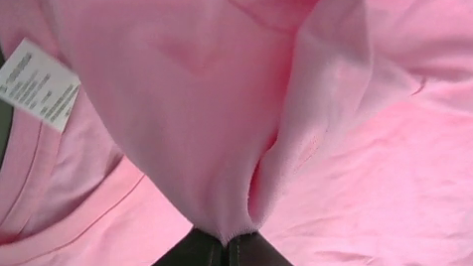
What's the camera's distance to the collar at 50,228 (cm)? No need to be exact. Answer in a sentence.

From the viewpoint of this photo, the collar at 50,228 is 24 centimetres away.

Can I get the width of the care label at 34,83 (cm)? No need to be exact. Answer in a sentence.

The true width of the care label at 34,83 is 4 centimetres.

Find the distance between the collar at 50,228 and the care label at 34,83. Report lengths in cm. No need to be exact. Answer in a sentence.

The collar at 50,228 and the care label at 34,83 are 9 centimetres apart.

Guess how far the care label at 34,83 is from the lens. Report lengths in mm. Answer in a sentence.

Relative to the camera, the care label at 34,83 sits at a depth of 191 millimetres.

